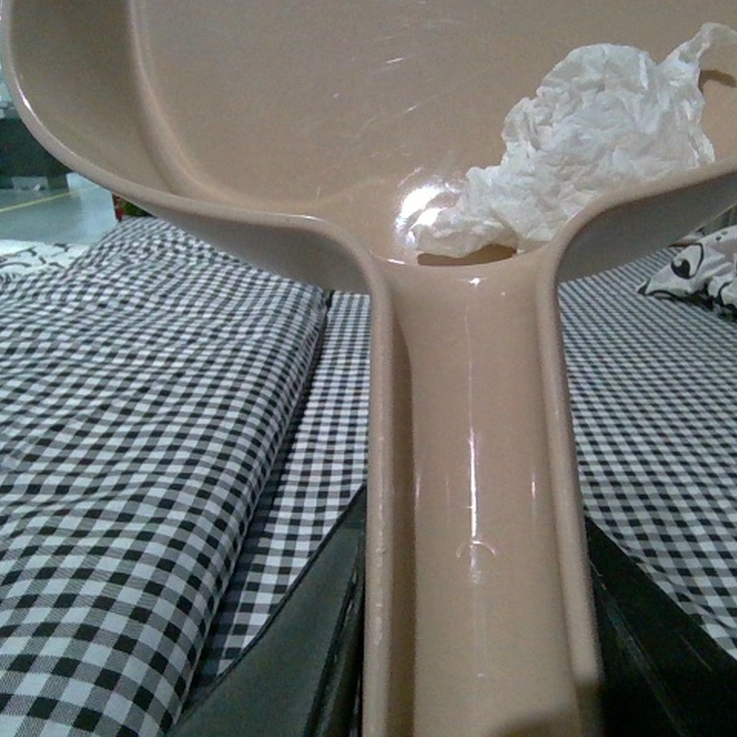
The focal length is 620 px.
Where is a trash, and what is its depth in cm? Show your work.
Position in the image: (575, 148)
Opposite edges: (398, 224), (698, 79)
Size in pixels = sqrt((698 - 398)^2 + (224 - 79)^2) = 333 px
Physical size ≈ 8.6 cm
Depth = focal length * physical size / size in pixels = 620 * 8.6 / 333 = 16.0 cm
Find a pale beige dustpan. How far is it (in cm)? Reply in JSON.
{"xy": [300, 125], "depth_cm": 18.3}
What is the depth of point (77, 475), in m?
0.470
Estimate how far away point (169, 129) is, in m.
0.186
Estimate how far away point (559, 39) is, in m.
0.171
